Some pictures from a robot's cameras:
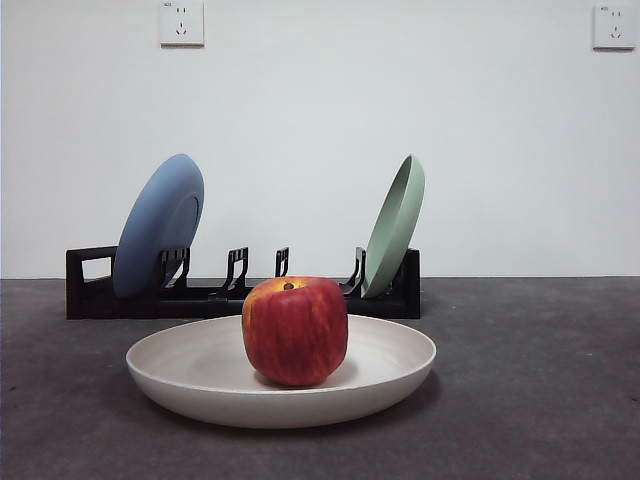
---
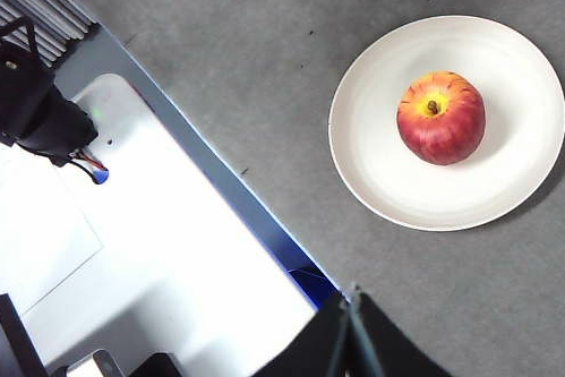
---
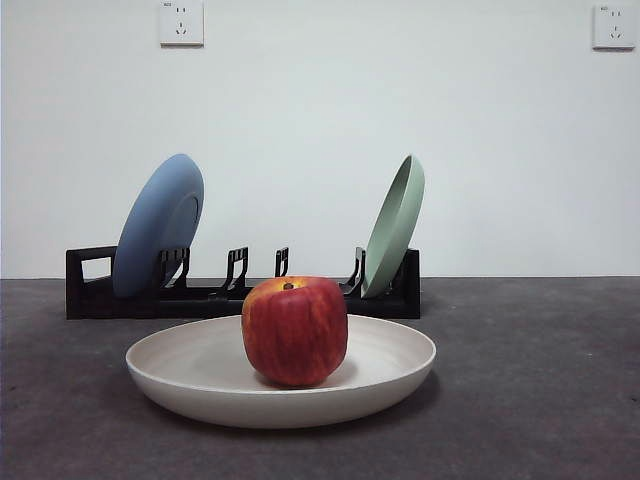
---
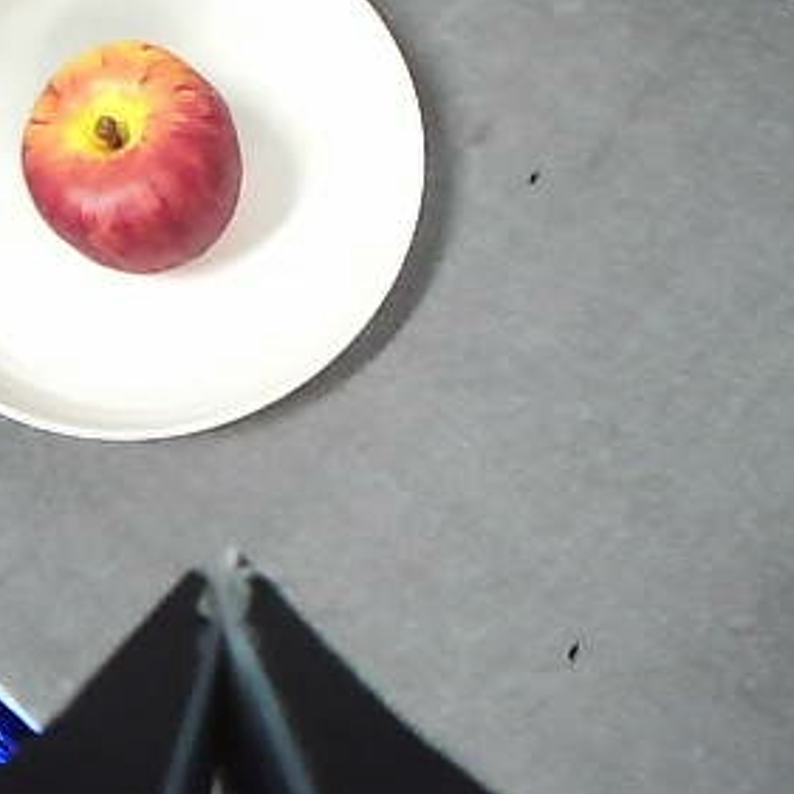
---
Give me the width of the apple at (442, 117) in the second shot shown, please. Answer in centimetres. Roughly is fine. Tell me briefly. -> I'd say 7 cm.
